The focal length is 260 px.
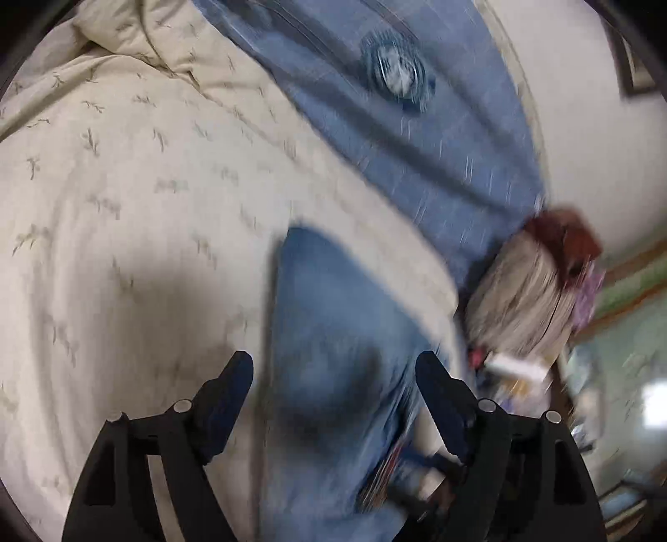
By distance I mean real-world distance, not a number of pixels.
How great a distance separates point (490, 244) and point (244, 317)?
26.02 inches

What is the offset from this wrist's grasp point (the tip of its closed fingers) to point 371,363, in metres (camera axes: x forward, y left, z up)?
(0.007, -0.022, -0.008)

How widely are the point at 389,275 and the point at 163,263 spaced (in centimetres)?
27.2

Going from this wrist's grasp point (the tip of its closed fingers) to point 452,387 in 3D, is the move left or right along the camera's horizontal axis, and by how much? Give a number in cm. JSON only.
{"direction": "right", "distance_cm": 4.4}

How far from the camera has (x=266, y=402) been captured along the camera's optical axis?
5.59 inches

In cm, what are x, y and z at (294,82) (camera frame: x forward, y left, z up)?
(25.4, 5.0, 26.6)

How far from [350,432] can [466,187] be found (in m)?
0.49

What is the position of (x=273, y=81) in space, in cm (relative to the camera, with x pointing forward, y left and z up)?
(25.0, 7.7, 26.8)

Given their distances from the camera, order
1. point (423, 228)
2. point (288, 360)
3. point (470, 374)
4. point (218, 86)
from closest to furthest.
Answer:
1. point (288, 360)
2. point (218, 86)
3. point (423, 228)
4. point (470, 374)

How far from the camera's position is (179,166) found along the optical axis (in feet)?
0.47

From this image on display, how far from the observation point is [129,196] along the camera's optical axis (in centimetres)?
10.9

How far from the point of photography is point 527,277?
0.48 m

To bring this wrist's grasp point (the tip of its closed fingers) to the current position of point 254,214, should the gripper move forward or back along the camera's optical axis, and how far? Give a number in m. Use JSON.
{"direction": "forward", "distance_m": 0.056}

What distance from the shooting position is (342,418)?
11.9cm

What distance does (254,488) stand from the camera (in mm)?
113

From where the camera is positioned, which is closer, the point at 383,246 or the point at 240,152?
the point at 240,152

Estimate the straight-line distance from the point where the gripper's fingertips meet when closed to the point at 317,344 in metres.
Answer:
0.009

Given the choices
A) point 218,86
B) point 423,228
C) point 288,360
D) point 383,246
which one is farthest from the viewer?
point 423,228

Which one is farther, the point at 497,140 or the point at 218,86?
the point at 497,140

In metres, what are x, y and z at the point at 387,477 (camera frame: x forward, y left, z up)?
(0.118, -0.033, -0.113)

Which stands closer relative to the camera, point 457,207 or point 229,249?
point 229,249

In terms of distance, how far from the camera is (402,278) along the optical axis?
1.196 ft

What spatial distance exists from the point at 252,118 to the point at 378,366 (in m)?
0.27

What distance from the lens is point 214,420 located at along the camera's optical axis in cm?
7.0

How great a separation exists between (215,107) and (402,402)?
30.2cm

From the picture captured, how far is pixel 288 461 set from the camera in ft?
0.34
